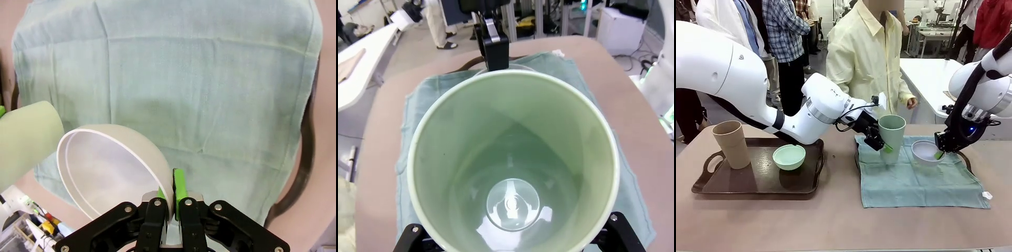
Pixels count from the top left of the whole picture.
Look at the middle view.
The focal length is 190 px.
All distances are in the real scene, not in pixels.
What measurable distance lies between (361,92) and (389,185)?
0.382 m

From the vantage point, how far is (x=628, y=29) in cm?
149.2

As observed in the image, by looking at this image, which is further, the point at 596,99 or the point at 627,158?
the point at 596,99

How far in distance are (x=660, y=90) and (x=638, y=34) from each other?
179.7 cm

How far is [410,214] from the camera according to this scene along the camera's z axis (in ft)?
0.711

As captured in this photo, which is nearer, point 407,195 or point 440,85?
point 407,195

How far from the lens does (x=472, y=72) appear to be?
374 millimetres

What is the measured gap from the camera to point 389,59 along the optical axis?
2203 millimetres

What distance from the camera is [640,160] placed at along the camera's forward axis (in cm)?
24.9

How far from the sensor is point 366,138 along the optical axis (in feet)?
1.096

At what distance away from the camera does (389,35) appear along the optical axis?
0.664m

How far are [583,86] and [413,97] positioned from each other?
13.58 inches

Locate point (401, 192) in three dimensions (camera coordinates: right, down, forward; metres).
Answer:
(-0.163, 0.099, 0.256)

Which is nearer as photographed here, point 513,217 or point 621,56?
point 513,217

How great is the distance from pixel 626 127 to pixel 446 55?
6.975 feet

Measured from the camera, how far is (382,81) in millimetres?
729

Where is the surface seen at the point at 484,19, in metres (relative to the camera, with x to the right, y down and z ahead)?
(-0.025, -0.132, 0.202)
